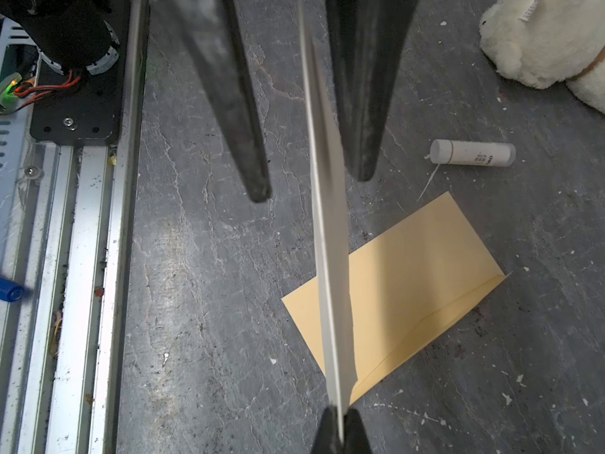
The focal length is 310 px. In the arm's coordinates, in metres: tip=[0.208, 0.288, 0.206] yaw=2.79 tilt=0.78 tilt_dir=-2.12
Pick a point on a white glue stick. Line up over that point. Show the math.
White glue stick: at (485, 154)
Spot straight below the gripper: (339, 421)
Offset right in the image ≈ 0.205 m
Offset up in the image ≈ 0.218 m
Image right, in the arm's axes = (cos(yaw), sin(yaw)) = (cos(2.79), sin(2.79)) = (-0.939, 0.344)
Image up, in the arm's axes = (-sin(yaw), cos(yaw)) = (-0.344, -0.939)
Move = offset right * image right + offset up * image up = 0.205 * (-0.939, 0.344) + 0.218 * (-0.344, -0.939) = (-0.267, -0.134) m
New position = tip + move = (0.208, 0.288) + (-0.267, -0.134) = (-0.059, 0.154) m
Length of the move = sqrt((-0.267)^2 + (-0.134)^2) = 0.299 m
Lined up to begin with (within 0.02 m)? 0.299 >= 0.02, so no
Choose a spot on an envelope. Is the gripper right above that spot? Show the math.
Envelope: at (424, 272)
Spot straight below the gripper: (339, 421)
Offset right in the image ≈ 0.129 m
Offset up in the image ≈ 0.091 m
Image right, in the arm's axes = (cos(yaw), sin(yaw)) = (cos(2.79), sin(2.79)) = (-0.939, 0.344)
Image up, in the arm's axes = (-sin(yaw), cos(yaw)) = (-0.344, -0.939)
Move = offset right * image right + offset up * image up = 0.129 * (-0.939, 0.344) + 0.091 * (-0.344, -0.939) = (-0.152, -0.041) m
New position = tip + move = (0.208, 0.288) + (-0.152, -0.041) = (0.056, 0.247) m
Length of the move = sqrt((-0.152)^2 + (-0.041)^2) = 0.157 m
Lined up (within 0.02 m)? 0.157 >= 0.02, so no
